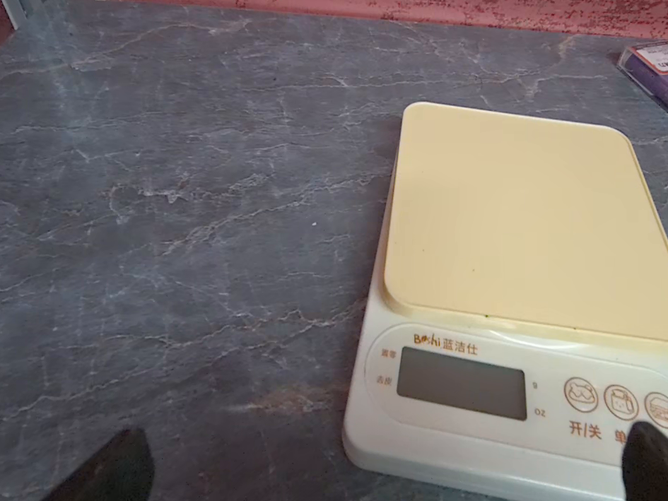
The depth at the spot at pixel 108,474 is 9.3 centimetres.
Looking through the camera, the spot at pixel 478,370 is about 18.3 centimetres away.
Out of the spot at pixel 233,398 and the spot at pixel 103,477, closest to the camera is the spot at pixel 103,477.
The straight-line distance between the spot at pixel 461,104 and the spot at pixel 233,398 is 22.5 centimetres.
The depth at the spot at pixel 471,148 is 23.3 centimetres.
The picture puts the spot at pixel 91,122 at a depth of 29.9 centimetres.
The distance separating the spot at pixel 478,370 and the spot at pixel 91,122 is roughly 26.0 centimetres.
